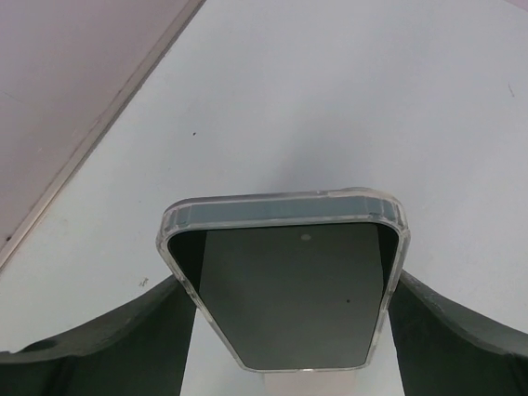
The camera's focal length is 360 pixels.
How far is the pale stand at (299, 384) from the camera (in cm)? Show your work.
Physical span ≈ 6.7 cm
Edges: (265, 387), (355, 380)
Span in pixels = sqrt((355 - 265)^2 + (387 - 380)^2) = 90 px
Depth = focal length * physical span / span in pixels = 360 * 6.7 / 90 = 26.8 cm
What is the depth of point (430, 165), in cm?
29.4
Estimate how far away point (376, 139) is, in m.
0.300
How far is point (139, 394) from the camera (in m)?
0.089
